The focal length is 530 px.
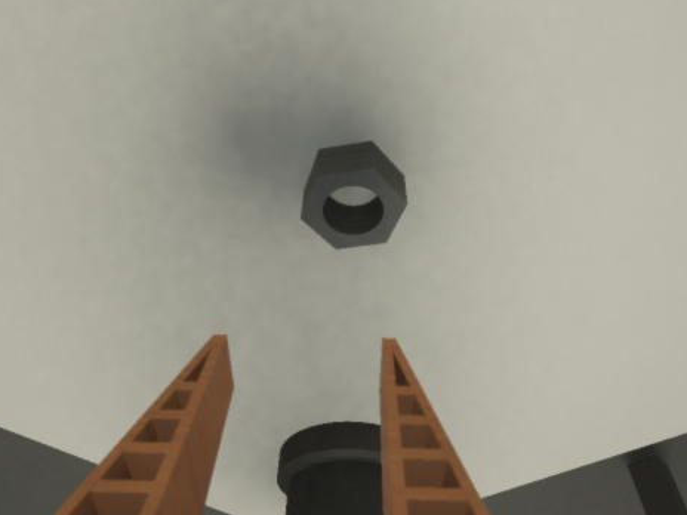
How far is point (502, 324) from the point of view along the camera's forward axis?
9.64 inches

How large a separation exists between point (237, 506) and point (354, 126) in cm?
32.7

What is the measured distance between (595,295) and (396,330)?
0.293 feet

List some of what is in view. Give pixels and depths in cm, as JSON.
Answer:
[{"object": "nut", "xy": [360, 218], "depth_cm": 19.3}]

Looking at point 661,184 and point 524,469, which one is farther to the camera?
point 524,469

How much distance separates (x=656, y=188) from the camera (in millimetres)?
191

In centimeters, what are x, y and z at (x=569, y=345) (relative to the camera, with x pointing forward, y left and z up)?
(25.4, -10.9, -4.3)

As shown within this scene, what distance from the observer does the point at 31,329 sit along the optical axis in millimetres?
254

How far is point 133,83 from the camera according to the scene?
168 mm

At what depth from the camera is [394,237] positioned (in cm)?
21.0

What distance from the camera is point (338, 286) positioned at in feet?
0.752

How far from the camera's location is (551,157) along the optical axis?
0.184m

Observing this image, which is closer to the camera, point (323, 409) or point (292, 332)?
point (292, 332)

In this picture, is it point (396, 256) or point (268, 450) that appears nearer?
point (396, 256)

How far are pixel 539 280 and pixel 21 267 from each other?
0.220m

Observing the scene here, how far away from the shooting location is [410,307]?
23.8 cm

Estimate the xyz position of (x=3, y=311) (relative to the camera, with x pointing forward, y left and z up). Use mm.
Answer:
(245, 157, -25)

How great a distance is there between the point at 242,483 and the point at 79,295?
0.644 feet
